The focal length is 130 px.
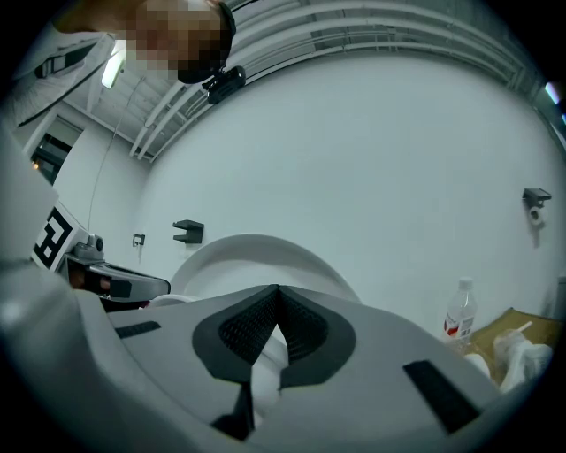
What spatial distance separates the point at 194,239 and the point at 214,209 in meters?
0.18

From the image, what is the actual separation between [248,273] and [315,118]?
0.68 metres

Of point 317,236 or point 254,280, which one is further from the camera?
point 317,236

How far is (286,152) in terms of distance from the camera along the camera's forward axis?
51.9cm

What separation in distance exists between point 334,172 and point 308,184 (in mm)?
99

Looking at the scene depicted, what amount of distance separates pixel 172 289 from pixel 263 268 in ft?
0.58

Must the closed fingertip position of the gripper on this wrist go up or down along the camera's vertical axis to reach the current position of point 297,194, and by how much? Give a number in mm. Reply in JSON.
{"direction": "up", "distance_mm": 151}

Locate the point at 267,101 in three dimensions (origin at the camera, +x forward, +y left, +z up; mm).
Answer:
(735, 96, 844)

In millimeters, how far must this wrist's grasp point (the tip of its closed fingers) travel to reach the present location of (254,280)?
88

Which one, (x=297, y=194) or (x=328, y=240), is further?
(x=297, y=194)

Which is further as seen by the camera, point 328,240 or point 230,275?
point 328,240

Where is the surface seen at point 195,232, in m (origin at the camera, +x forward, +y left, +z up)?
(0.591, 0.419, -0.045)

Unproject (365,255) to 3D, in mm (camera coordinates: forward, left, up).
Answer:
(315, -223, -85)

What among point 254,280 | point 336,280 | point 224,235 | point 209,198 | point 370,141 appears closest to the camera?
point 336,280

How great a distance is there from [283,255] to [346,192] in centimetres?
31.6

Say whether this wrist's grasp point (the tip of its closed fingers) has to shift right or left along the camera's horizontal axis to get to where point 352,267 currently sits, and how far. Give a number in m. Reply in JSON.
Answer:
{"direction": "right", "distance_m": 0.195}

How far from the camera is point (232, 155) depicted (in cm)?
67.7

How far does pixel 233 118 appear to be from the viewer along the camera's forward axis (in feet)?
2.76

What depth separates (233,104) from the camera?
95.9 centimetres

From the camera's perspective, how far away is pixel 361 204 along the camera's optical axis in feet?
1.16

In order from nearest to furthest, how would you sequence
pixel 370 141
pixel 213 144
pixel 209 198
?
pixel 370 141
pixel 209 198
pixel 213 144

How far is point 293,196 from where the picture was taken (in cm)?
45.1

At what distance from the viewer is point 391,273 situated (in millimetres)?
274

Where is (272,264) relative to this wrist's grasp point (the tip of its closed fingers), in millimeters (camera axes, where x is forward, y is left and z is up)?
(76, 5, -6)

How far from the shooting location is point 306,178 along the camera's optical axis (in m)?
0.45

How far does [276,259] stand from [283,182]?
364 millimetres

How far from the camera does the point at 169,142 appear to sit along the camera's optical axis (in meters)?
1.45
